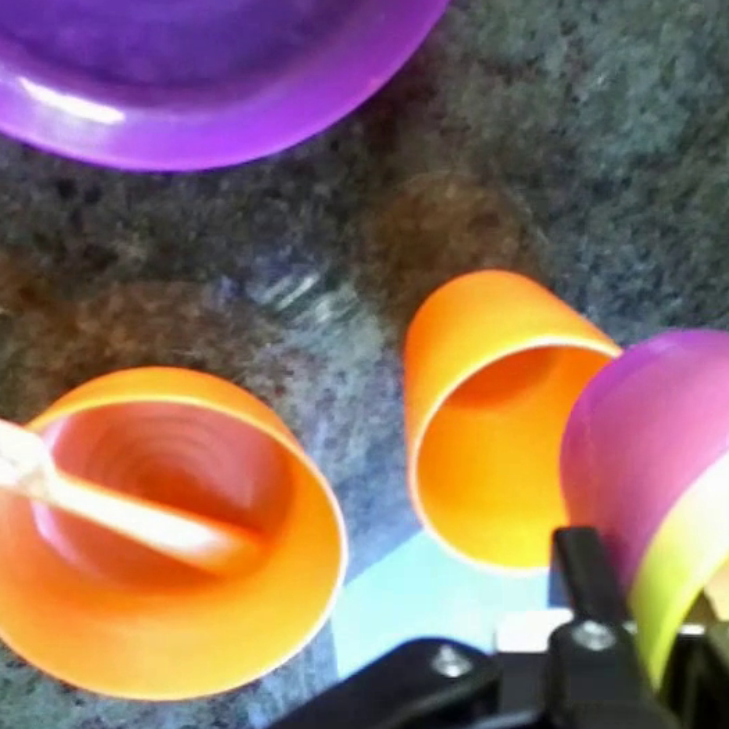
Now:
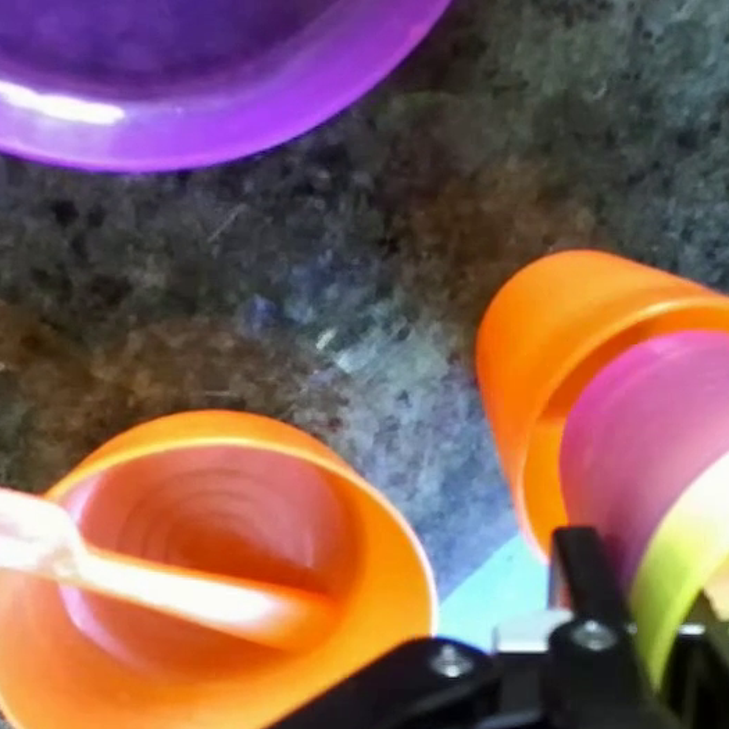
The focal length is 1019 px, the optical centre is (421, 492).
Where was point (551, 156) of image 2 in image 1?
[485, 189]
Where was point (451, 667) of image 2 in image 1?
on the gripper
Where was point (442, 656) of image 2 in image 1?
on the gripper
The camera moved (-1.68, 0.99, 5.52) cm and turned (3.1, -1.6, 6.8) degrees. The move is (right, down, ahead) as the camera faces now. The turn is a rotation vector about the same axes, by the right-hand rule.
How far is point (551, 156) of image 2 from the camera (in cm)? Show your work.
Match in image 1: (485, 189)
Lens distortion: small
Corrected for the turn = (485, 189) rotated by (-3.1, 1.6, -6.8) degrees = (480, 241)
Disparity in y = 241 - 156 = 85 px
Pixels from centre = 241 - 492 = -251 px
Depth = (focal length * move down - pixels from centre * move ahead) / disparity = (1019 * 0.99 - (-251) * 5.52) / 85 = (1008.81 - (-1385.52)) / 85 = 2394.33 / 85 = 28.2 cm
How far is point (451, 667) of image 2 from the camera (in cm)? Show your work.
Match in image 1: it moves with the camera, so can't triangulate
Depth by eye: about 11.9 cm
